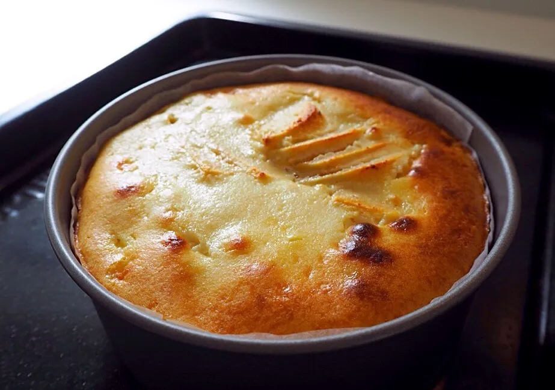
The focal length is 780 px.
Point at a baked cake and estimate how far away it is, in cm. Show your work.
Position in the image: (281, 211)
Endpoints: (80, 214), (486, 208)
Span in pixels = √((486 − 80)² + (214 − 208)²) = 406 px
Actual span ≈ 16.1 cm
Depth = focal length × actual span ÷ span in pixels = 780 × 16.1 ÷ 406 = 30.9 cm
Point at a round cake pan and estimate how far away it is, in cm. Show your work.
Position in the image: (279, 357)
Endpoints: (62, 264), (470, 296)
Span in pixels = √((470 − 62)² + (296 − 264)²) = 409 px
Actual span ≈ 14.1 cm
Depth = focal length × actual span ÷ span in pixels = 780 × 14.1 ÷ 409 = 26.9 cm
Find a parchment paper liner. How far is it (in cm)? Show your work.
Position in the image: (316, 76)
Endpoints: (85, 154), (469, 124)
Span in pixels = √((469 − 85)² + (154 − 124)²) = 385 px
Actual span ≈ 18.7 cm
Depth = focal length × actual span ÷ span in pixels = 780 × 18.7 ÷ 385 = 37.9 cm
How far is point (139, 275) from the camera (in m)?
0.286
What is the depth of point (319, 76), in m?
0.394
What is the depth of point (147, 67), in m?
0.449
